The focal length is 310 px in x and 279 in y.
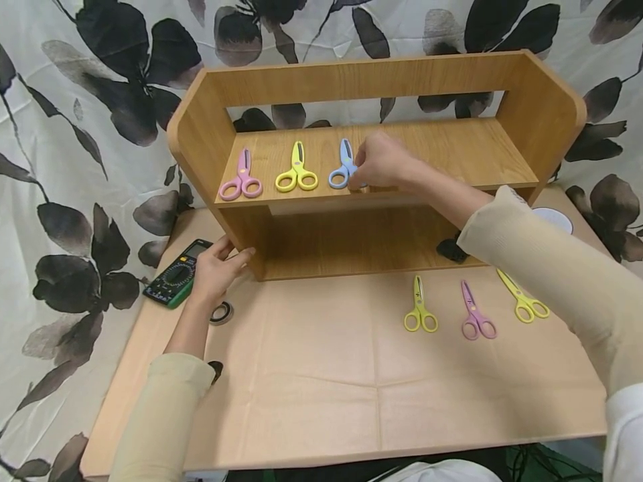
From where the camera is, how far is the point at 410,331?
56.4 centimetres

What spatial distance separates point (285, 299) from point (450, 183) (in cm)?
45.4

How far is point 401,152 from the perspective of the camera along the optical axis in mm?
338

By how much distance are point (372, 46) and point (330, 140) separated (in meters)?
0.173

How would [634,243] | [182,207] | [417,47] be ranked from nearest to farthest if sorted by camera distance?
[417,47]
[634,243]
[182,207]

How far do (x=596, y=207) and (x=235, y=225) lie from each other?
77.9 cm

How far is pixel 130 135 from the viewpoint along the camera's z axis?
0.597 m

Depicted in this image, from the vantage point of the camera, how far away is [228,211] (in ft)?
1.770

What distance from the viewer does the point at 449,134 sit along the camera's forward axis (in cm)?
52.2

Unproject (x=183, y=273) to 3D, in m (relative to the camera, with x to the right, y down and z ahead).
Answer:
(-0.286, 0.076, 0.696)

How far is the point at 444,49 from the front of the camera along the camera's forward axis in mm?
479

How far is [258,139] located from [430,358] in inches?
20.45

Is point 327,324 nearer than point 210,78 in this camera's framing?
No

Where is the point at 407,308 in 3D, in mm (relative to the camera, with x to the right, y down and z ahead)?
(168, 146, 597)

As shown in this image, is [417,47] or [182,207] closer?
[417,47]

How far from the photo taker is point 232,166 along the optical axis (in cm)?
52.3

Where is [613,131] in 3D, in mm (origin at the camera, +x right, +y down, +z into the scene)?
(594, -247, 572)

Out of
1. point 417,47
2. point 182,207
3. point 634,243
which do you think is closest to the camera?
point 417,47

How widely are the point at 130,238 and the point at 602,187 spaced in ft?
3.370

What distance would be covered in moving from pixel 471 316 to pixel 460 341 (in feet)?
0.199

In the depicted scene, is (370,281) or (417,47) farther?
(370,281)

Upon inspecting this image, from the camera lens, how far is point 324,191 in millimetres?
463

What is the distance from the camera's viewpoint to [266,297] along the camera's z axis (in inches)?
26.01
